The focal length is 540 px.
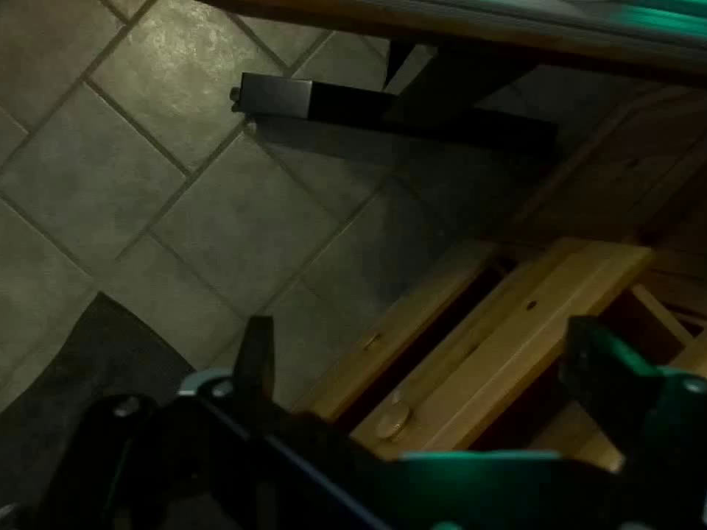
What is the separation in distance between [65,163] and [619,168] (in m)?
1.095

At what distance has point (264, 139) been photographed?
118.9cm

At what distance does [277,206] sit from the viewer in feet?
3.963

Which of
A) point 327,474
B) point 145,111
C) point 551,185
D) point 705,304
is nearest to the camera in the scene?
point 327,474

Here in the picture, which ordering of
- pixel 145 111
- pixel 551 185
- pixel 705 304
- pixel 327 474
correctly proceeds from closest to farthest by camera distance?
pixel 327 474, pixel 705 304, pixel 551 185, pixel 145 111

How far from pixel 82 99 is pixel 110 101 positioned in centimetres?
6.2

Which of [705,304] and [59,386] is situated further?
[59,386]

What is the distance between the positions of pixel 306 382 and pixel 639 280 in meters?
0.883

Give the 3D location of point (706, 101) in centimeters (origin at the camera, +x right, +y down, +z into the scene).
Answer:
(50.8, -23.7, 81.7)

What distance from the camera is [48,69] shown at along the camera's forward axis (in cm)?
113.8

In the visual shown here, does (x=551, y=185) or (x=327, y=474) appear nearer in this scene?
(x=327, y=474)

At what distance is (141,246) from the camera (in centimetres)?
119.6

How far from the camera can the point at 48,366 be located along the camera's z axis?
47.69 inches

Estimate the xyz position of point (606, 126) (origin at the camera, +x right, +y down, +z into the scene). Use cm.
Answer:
(48.8, -26.8, 108.4)

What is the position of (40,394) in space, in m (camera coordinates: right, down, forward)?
(-0.730, 0.302, 1.218)

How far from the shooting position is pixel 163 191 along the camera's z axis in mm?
1185

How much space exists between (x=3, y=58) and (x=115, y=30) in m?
0.253

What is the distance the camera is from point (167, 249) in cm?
120.1

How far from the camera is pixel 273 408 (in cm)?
10.8

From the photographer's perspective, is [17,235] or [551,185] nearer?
[551,185]

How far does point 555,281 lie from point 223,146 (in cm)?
85.3

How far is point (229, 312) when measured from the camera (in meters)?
1.227

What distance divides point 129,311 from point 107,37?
60.5cm
